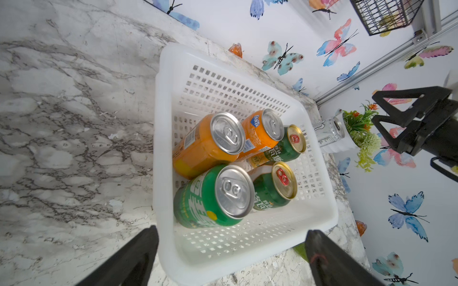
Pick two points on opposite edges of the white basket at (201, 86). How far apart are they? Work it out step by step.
True size ≈ 26.5 cm
Edge pixels: (229, 66), (251, 264)
Size in pixels = sqrt((251 - 229)^2 + (264 - 66)^2) = 199 px
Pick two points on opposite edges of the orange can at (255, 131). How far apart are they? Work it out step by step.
True size ≈ 6.0 cm
Edge pixels: (249, 115), (263, 151)
Size in pixels = sqrt((263 - 249)^2 + (151 - 115)^2) = 39 px
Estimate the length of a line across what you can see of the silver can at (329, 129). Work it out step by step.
True size ≈ 5.4 cm
Edge pixels: (326, 119), (334, 141)
Size in pixels = sqrt((334 - 326)^2 + (141 - 119)^2) = 23 px
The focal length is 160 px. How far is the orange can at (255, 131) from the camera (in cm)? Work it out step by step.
Distance = focal length * true size / size in pixels = 160 * 6.0 / 39 = 24.6 cm
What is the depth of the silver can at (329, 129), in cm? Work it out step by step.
Distance = focal length * true size / size in pixels = 160 * 5.4 / 23 = 37.6 cm
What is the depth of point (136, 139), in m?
0.243
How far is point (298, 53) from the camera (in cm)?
55.0
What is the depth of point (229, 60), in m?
0.464
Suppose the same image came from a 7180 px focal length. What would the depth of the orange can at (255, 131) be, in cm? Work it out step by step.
Distance = focal length * true size / size in pixels = 7180 * 6.0 / 39 = 1104.6 cm
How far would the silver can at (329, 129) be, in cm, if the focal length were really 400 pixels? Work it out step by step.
Distance = focal length * true size / size in pixels = 400 * 5.4 / 23 = 93.9 cm
